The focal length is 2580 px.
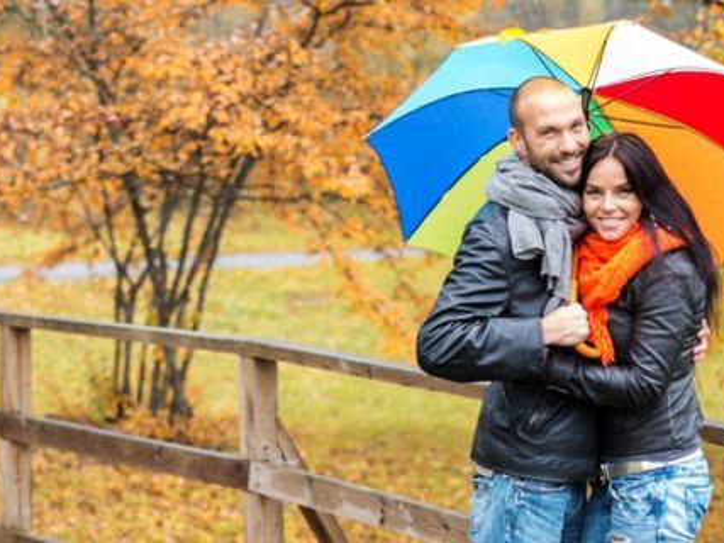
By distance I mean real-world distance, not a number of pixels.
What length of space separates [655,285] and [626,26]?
4.11 feet

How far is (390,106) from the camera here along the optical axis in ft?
60.3

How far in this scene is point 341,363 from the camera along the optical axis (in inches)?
327

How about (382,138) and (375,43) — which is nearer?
(382,138)

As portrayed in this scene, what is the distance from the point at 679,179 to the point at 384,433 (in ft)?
60.9

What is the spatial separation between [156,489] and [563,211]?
13144 mm

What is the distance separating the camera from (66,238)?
2142 cm

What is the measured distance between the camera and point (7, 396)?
434 inches

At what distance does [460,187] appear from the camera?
6.47 metres

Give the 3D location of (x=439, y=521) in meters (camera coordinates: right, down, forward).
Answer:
(0.24, 0.76, 7.82)

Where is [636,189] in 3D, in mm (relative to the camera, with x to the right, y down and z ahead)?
(559, -167, 5246)

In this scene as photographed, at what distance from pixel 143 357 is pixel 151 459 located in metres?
9.95

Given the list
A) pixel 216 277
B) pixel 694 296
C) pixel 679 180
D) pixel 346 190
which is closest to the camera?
pixel 694 296

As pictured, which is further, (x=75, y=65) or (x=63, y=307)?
(x=63, y=307)

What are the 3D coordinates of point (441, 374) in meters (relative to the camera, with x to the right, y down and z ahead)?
(0.17, 0.21, 5.37)

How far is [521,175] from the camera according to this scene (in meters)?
5.24

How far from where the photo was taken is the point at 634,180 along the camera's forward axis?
5246 mm

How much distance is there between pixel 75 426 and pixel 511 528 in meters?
5.27

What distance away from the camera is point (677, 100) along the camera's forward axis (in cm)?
600

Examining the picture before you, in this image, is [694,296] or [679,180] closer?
[694,296]

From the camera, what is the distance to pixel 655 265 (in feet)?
16.8

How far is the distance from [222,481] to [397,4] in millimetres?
9421

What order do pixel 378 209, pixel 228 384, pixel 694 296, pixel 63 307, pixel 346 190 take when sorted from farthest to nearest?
pixel 63 307
pixel 228 384
pixel 378 209
pixel 346 190
pixel 694 296
